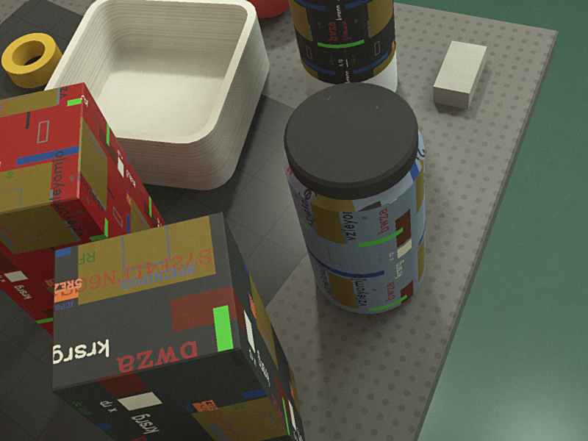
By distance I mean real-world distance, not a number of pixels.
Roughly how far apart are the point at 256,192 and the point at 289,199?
1.07 inches

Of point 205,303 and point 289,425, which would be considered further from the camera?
point 289,425

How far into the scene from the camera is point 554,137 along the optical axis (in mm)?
1379

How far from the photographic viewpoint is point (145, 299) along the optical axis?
29.5 cm

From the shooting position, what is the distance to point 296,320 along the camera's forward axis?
1.643 ft

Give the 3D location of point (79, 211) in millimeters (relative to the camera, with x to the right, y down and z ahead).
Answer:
(-100, -4, 337)

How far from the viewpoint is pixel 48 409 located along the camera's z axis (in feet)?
1.620

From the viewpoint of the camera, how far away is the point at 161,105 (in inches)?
24.66

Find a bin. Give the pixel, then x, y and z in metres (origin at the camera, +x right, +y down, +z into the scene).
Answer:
(172, 83), at (-0.107, -0.121, 0.639)

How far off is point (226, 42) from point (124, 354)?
41.2 cm

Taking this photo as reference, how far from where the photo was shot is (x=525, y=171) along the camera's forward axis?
4.427 ft

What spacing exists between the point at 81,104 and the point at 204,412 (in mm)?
162

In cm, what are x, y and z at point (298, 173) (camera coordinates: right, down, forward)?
(0.2, -2.5, 38.3)

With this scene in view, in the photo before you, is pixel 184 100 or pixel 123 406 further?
pixel 184 100

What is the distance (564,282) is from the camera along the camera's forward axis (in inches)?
48.02

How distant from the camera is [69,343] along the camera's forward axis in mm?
290

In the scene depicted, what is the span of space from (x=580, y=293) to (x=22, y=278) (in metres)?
1.035

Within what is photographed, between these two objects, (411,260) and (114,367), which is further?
(411,260)
